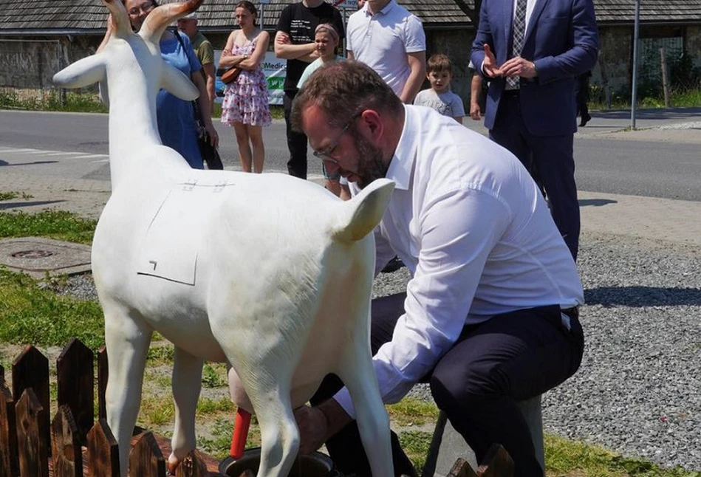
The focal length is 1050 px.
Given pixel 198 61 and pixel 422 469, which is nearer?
pixel 422 469

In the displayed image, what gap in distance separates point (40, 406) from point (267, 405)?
0.91 metres

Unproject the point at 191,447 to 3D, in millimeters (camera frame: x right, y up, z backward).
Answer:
(-521, -687, -3436)

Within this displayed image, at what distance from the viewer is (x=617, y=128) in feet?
66.4

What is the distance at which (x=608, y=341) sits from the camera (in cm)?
549

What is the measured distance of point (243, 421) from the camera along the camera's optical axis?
10.9ft

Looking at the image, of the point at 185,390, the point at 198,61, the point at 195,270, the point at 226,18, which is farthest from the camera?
the point at 226,18

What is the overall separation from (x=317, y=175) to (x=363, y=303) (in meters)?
9.88

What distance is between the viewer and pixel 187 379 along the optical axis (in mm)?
3365

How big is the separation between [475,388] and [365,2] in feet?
20.3

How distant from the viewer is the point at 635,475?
385 centimetres

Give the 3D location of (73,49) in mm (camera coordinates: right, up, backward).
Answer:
(-7998, 5471, -30234)

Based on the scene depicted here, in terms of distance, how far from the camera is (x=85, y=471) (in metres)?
3.58

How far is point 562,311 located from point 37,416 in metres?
1.68

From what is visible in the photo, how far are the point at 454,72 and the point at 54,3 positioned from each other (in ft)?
41.1

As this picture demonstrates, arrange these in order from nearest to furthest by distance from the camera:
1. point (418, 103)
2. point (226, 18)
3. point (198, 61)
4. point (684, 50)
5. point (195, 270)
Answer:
point (195, 270)
point (198, 61)
point (418, 103)
point (226, 18)
point (684, 50)

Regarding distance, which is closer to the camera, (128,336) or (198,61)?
(128,336)

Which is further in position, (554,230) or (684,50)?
(684,50)

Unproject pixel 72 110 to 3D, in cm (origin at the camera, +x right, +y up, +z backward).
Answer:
(-741, 341, -2784)

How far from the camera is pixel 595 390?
4746 millimetres

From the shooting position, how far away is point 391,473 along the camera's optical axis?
9.45ft

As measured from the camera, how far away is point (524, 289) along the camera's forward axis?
10.9 ft

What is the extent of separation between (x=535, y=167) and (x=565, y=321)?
3.11m
